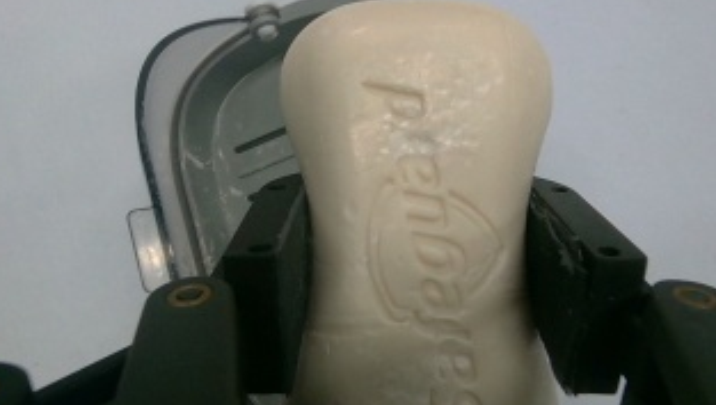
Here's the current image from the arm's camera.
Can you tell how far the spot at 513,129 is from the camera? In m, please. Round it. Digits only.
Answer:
0.08
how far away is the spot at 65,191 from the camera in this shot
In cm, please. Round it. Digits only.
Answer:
18
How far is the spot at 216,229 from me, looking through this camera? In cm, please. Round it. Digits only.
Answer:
15
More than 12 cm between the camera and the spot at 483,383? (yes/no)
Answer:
No
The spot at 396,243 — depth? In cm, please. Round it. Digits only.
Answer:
7
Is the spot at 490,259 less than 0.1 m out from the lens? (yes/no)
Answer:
Yes
